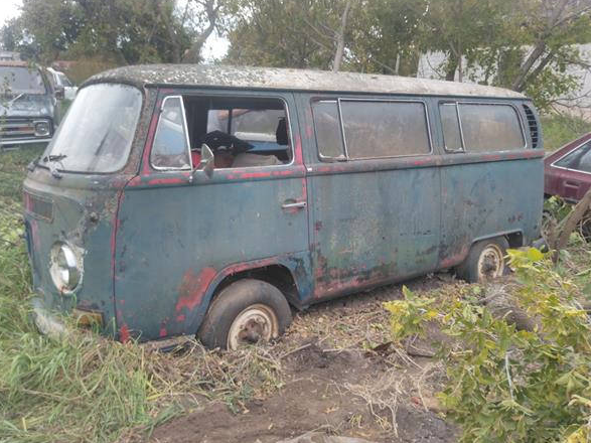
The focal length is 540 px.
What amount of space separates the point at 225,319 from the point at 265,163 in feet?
3.80

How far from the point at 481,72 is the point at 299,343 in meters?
8.07

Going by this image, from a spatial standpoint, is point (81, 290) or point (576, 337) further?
point (81, 290)

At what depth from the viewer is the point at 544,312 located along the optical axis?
86.2 inches

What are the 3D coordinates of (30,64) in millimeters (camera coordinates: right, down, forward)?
(-4324, -2558, 8818)

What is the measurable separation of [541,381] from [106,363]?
2.32 m

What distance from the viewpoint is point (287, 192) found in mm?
3895

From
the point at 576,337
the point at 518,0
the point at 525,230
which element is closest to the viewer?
the point at 576,337

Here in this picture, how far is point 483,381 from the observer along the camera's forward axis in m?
2.29

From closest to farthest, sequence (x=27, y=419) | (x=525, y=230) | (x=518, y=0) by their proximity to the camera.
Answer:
(x=27, y=419) < (x=525, y=230) < (x=518, y=0)

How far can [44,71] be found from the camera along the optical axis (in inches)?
409

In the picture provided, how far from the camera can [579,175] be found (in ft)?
22.4

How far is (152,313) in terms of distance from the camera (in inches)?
132

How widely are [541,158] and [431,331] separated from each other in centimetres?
281

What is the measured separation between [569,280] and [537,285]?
377 mm

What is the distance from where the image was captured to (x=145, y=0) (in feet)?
31.1

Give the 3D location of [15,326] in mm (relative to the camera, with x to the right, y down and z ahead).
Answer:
(-1970, 740, 3809)

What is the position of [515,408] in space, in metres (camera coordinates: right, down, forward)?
(0.89, 0.75, 2.15)

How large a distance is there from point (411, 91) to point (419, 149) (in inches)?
21.1

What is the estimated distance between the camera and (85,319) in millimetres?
3319

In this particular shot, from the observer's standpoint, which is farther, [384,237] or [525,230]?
[525,230]

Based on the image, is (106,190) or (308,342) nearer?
(106,190)

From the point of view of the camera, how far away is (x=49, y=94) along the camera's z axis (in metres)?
10.7
